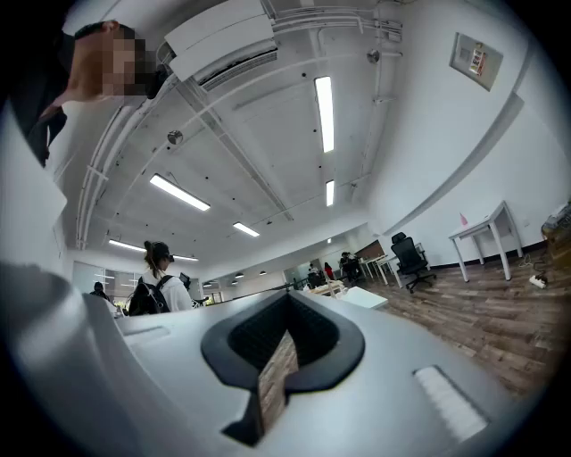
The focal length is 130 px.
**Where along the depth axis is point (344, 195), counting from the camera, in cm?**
496.4 centimeters

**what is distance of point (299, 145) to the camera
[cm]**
259.4 centimeters

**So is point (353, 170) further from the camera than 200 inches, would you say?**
nope

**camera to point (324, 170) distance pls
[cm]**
342.3 centimeters

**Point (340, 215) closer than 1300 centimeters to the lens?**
yep

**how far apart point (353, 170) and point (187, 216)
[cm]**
528.8 centimeters

